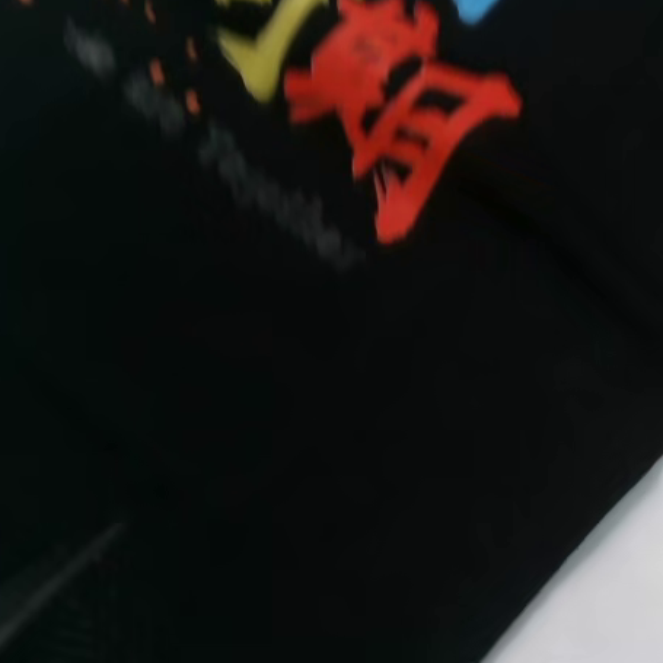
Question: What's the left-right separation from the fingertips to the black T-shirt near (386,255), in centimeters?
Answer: Left 2.7 cm

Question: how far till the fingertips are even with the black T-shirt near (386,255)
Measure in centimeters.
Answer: 17.7 cm

